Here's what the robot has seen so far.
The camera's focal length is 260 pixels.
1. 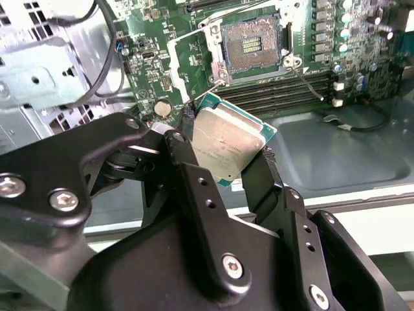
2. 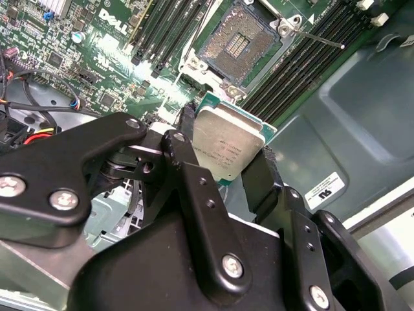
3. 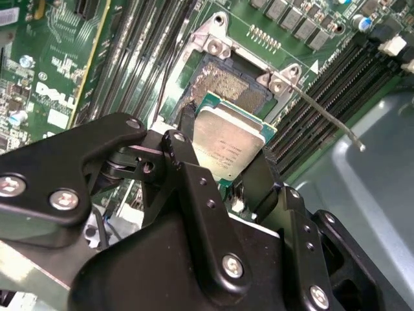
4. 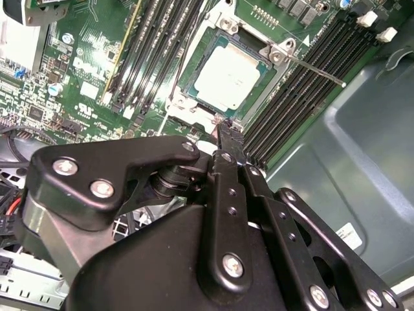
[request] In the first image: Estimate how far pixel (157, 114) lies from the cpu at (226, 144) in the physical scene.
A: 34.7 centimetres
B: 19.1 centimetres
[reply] B
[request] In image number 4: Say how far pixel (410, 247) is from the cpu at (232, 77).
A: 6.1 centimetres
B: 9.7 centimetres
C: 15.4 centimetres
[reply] C
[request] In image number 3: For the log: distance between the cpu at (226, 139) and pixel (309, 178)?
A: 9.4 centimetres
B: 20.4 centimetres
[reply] A
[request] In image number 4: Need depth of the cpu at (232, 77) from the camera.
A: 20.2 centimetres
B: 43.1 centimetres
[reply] A
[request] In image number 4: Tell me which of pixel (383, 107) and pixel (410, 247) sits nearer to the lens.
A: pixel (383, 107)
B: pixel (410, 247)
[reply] B
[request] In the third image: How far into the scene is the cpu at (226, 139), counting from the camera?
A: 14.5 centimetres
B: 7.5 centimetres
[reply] A
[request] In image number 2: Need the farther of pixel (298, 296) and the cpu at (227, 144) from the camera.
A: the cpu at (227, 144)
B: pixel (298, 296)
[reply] A
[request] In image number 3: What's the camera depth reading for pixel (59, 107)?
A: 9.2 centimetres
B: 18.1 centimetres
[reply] B
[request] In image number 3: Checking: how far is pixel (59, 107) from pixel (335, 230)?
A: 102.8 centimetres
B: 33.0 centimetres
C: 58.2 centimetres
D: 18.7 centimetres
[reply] D
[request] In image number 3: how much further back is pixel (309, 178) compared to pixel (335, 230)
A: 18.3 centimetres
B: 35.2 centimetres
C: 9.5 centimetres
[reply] C
